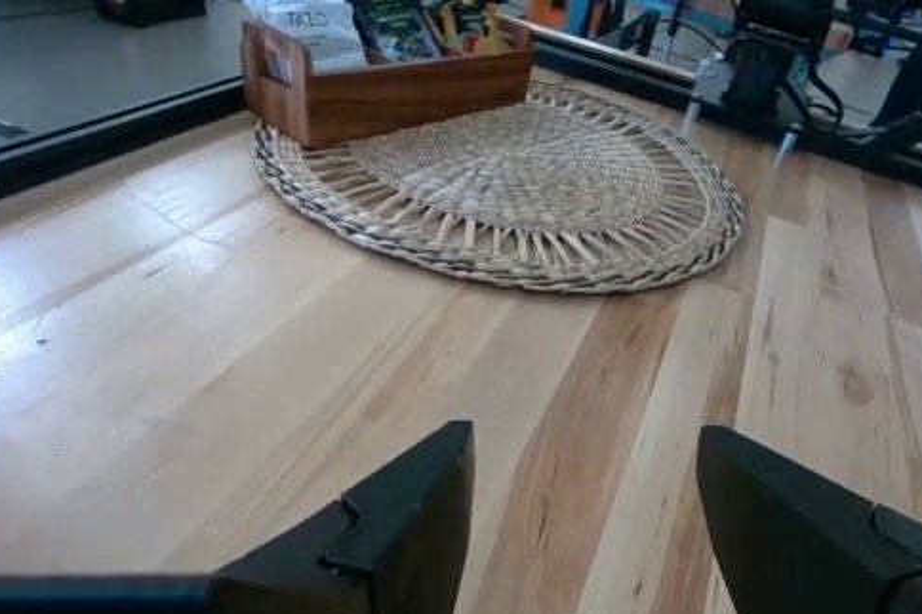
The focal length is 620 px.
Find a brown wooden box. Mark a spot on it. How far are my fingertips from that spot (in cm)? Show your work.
Where the fingertips would meet: pixel (600, 456), depth ≈ 11.0 cm
Brown wooden box: pixel (355, 103), depth ≈ 44.6 cm
Ahead = object depth - fingertip depth = 44.6 - 11.0 = 33.6 cm
Right of the fingertips ≈ -14.7 cm
Down from the fingertips ≈ -19.7 cm
Straight-line distance = √(ahead² + right² + down²) = √(33.6² + (-14.7)² + (-19.7)²) = 41.6 cm
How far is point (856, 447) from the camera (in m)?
0.312
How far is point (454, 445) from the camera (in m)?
0.093
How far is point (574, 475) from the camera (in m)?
0.264
